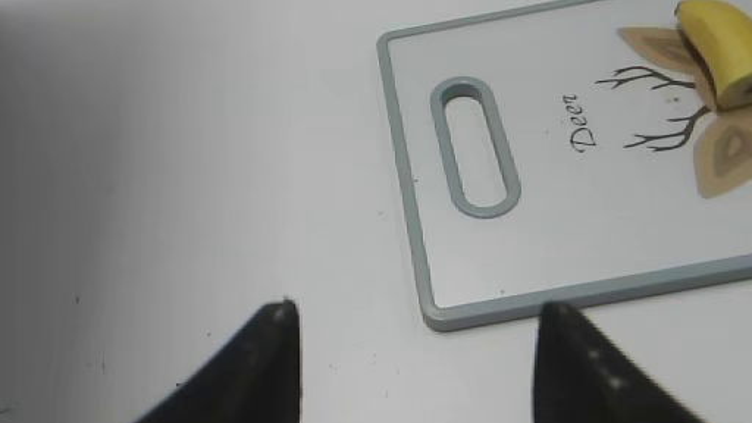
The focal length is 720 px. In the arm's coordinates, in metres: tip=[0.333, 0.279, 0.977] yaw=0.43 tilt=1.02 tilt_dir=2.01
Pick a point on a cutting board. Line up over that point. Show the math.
Cutting board: pixel (547, 260)
Spot straight below the gripper: below the image
Offset right in the image ≈ 0.068 m
Offset up in the image ≈ 0.141 m
Image right, in the arm's axes = (cos(yaw), sin(yaw)) = (cos(0.43), sin(0.43)) = (0.909, 0.417)
Image up, in the arm's axes = (-sin(yaw), cos(yaw)) = (-0.417, 0.909)
Move = offset right · image right + offset up · image up = 0.068 · (0.909, 0.417) + 0.141 · (-0.417, 0.909) = (0.003, 0.157) m
Goal = tip + move = (0.333, 0.279) + (0.003, 0.157) = (0.336, 0.436) m
Length of the move = √(0.003² + 0.157²) = 0.157 m
Lined up to begin with (within 0.02 m)? 0.157 ≥ 0.02, so no
